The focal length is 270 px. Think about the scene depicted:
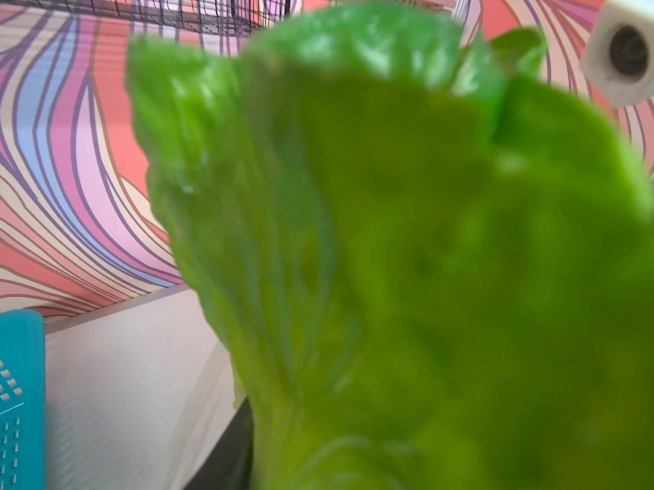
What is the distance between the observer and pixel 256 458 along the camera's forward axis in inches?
2.40

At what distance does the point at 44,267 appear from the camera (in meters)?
0.39

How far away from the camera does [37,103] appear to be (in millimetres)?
309

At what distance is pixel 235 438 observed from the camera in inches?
2.60

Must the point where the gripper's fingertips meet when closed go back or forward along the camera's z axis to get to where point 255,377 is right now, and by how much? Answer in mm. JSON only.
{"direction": "back", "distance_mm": 29}

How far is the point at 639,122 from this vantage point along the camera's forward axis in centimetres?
36.2

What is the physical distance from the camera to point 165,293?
0.49m

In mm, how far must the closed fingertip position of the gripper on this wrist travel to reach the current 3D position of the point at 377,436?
49

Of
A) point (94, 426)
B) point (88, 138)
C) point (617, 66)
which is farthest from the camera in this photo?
point (88, 138)

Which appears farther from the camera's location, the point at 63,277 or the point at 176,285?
the point at 176,285

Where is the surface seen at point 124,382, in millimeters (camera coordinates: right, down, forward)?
(-263, 167, 356)

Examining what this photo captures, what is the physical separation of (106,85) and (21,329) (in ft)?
0.91

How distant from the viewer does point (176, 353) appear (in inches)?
15.56

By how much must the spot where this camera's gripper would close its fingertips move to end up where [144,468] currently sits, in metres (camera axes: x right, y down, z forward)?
(-0.193, 0.174, 0.198)

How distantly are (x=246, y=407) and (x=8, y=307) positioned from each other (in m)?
0.53

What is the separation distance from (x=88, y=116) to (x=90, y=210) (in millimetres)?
122

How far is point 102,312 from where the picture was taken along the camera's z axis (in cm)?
44.9

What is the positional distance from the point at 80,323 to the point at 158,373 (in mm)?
175

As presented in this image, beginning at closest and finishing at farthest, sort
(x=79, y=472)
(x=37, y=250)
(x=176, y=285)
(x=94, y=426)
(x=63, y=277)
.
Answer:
(x=79, y=472) < (x=94, y=426) < (x=37, y=250) < (x=63, y=277) < (x=176, y=285)

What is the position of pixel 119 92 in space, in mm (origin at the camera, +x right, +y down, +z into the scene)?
(-264, -182, 342)

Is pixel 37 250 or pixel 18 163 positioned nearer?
pixel 18 163

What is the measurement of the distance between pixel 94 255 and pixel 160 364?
0.628ft

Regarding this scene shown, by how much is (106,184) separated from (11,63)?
14.3cm

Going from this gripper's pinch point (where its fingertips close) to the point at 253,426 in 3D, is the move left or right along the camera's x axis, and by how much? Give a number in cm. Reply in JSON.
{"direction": "left", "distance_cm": 1.7}

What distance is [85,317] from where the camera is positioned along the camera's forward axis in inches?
17.25

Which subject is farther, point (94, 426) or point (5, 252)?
point (5, 252)

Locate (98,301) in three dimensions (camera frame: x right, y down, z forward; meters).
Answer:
(-0.379, 0.088, 0.451)
